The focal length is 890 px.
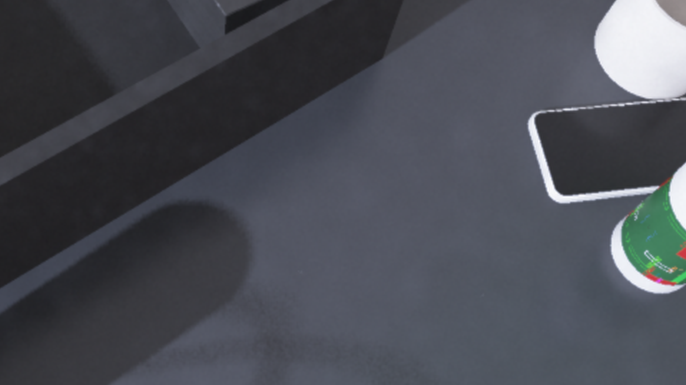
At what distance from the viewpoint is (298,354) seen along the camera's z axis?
1.830 feet

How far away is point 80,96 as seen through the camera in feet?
1.992

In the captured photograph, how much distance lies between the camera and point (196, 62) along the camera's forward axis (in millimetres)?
497

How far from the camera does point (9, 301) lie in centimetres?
54.2

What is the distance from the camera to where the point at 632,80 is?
2.221 ft

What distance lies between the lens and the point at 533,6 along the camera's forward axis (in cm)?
70.8

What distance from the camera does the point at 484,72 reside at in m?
0.674
